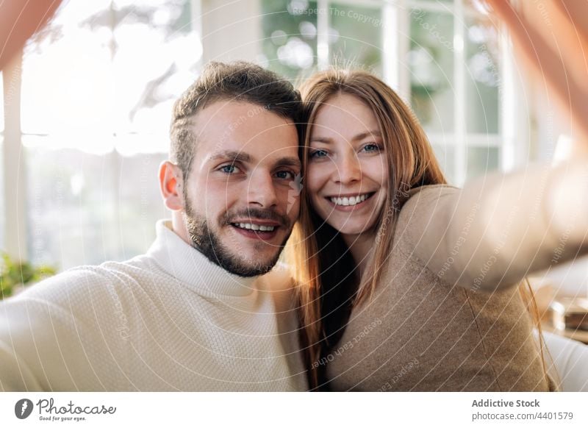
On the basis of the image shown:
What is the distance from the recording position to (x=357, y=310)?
0.59 meters

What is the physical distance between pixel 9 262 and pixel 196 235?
0.23 metres

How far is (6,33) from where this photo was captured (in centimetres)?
61

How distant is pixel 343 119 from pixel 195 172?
170 millimetres

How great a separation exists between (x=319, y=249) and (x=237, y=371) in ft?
0.53

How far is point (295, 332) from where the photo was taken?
23.5 inches

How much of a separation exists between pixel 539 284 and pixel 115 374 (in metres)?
0.52

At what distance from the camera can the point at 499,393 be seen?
0.60m

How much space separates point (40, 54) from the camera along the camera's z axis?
605mm

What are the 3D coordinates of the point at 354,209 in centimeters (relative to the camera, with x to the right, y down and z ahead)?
(7, 0, 58)

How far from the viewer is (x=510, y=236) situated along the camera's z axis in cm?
49

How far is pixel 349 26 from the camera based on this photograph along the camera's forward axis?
2.01 ft

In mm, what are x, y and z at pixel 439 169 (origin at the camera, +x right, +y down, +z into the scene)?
(168, -51, 597)

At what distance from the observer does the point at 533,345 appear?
0.62 m

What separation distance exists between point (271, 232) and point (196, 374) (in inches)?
6.8

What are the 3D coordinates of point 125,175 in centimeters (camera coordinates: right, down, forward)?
(-20, -4, 60)

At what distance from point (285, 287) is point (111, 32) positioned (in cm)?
36

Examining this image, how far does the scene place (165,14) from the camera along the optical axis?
0.61m
